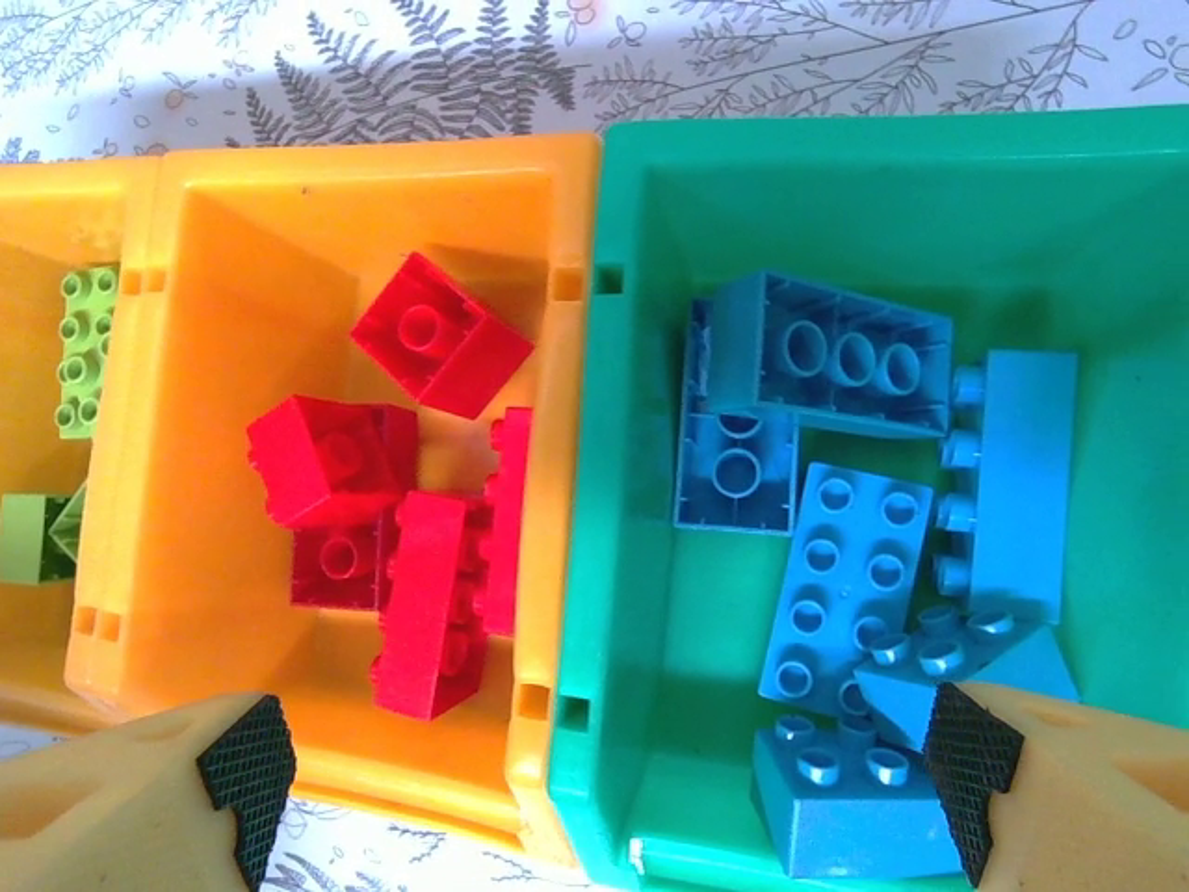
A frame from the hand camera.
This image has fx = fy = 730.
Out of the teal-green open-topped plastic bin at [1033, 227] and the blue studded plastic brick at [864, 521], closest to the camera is the teal-green open-topped plastic bin.
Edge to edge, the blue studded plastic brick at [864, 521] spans 3 centimetres.
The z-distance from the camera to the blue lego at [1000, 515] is 17 centimetres.
